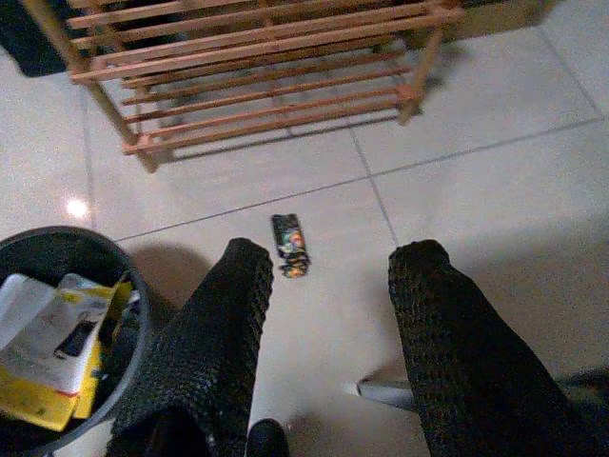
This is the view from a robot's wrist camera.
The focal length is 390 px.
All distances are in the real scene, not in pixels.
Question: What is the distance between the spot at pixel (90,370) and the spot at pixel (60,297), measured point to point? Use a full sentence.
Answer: Between the spot at pixel (90,370) and the spot at pixel (60,297), the distance is 128 mm.

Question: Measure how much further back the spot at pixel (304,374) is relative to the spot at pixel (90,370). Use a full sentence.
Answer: Compared with the spot at pixel (90,370), the spot at pixel (304,374) is farther from the lens by 196 mm.

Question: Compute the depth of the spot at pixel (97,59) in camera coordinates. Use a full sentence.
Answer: The image puts the spot at pixel (97,59) at a depth of 553 mm.

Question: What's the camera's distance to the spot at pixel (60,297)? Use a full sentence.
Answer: From the lens, the spot at pixel (60,297) is about 538 mm away.

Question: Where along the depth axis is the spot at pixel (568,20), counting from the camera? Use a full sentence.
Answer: The spot at pixel (568,20) sits 950 mm from the camera.

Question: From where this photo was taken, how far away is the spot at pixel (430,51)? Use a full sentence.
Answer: Judging by eye, the spot at pixel (430,51) is 656 mm from the camera.

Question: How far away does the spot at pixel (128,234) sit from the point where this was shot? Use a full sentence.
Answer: From the lens, the spot at pixel (128,234) is about 759 mm away.

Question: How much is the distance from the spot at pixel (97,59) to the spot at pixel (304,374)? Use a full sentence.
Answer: Between the spot at pixel (97,59) and the spot at pixel (304,374), the distance is 592 mm.

